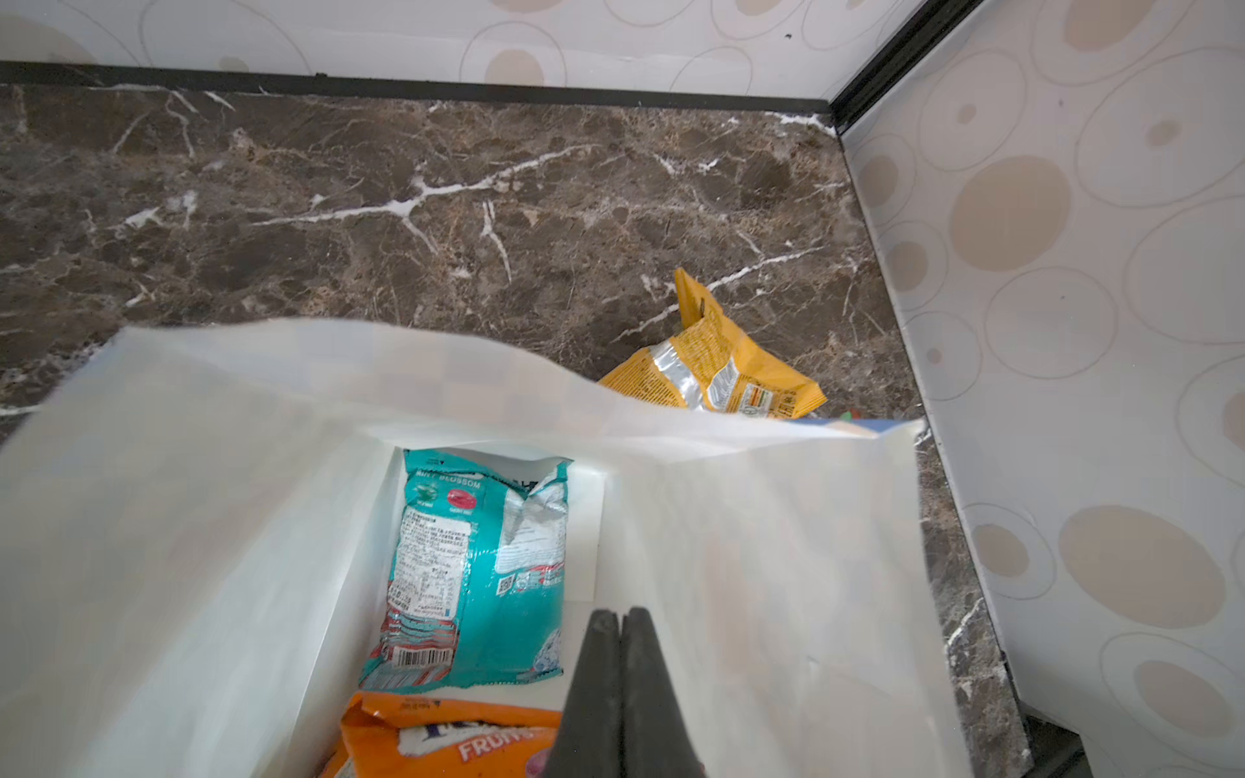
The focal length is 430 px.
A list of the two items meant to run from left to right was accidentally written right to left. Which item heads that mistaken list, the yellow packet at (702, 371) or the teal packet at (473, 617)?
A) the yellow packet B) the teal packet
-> A) the yellow packet
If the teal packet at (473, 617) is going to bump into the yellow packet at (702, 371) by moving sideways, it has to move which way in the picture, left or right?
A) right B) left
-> A) right
